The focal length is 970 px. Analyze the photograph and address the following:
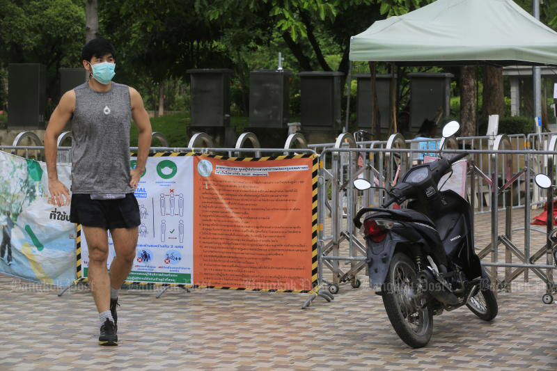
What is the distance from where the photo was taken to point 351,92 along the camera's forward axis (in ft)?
130

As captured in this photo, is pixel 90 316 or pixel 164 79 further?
pixel 164 79

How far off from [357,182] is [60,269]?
3422 millimetres

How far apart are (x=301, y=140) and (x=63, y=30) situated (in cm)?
3189

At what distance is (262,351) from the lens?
6.37m

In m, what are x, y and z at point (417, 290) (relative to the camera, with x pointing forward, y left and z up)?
(6.50, -0.93, -0.71)

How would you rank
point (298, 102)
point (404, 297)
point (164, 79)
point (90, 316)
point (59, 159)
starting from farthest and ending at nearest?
point (298, 102)
point (164, 79)
point (59, 159)
point (90, 316)
point (404, 297)

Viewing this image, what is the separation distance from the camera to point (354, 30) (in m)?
25.9

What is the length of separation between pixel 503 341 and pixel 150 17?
17.8m

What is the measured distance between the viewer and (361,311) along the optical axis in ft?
25.6

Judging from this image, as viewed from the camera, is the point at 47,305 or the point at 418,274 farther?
the point at 47,305

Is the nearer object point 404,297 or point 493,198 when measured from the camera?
point 404,297

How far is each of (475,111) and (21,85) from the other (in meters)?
10.8

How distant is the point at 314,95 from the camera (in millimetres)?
22469

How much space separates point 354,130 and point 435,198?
807 inches

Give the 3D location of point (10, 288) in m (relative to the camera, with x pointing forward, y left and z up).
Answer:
(8.98, 2.48, -0.95)

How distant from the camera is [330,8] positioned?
20047 mm

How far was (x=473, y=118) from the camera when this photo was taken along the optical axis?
70.6ft

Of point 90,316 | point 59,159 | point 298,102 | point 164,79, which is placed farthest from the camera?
point 298,102

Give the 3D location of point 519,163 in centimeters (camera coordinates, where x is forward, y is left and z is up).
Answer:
(955, -237, 21)

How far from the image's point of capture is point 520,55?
1148 cm

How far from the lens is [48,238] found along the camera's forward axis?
884 centimetres

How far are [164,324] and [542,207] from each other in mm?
8760
